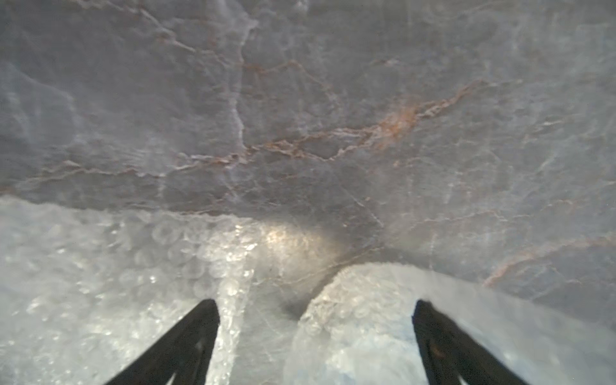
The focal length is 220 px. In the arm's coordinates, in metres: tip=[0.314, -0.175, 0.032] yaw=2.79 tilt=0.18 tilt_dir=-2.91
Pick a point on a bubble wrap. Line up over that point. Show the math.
Bubble wrap: at (103, 277)
Going straight down, the gripper lands at: (304, 281)
Offset right in the image: about -0.088 m
Offset up in the image: about 0.014 m
Image right, in the arm's axes = (cos(yaw), sin(yaw)) = (cos(2.79), sin(2.79)) = (-0.939, 0.344)
Image up, in the arm's axes = (-sin(yaw), cos(yaw)) = (-0.344, -0.939)
Move = offset right * image right + offset up * image up = -0.088 * (-0.939, 0.344) + 0.014 * (-0.344, -0.939) = (0.078, -0.043) m
New position = tip + move = (0.314, -0.175) + (0.078, -0.043) = (0.392, -0.218) m
Length of the move = sqrt(0.078^2 + (-0.043)^2) = 0.089 m
Already lined up (within 0.02 m)? 0.089 >= 0.02, so no
